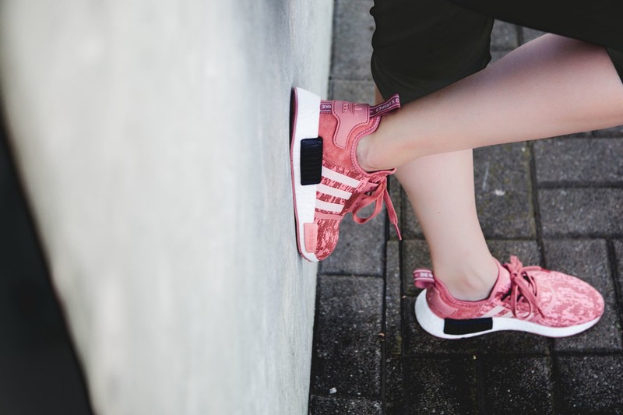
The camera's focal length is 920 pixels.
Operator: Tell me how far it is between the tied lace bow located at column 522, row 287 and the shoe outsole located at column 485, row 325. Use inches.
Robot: 3.0 in
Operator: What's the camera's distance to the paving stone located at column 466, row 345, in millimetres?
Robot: 1292 mm
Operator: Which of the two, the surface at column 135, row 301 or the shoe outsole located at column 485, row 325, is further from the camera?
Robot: The shoe outsole located at column 485, row 325
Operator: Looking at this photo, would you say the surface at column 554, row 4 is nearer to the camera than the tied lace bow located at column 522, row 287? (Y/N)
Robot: Y
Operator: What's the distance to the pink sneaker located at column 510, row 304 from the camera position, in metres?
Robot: 1.265 m
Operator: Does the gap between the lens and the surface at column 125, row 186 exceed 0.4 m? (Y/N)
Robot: Y
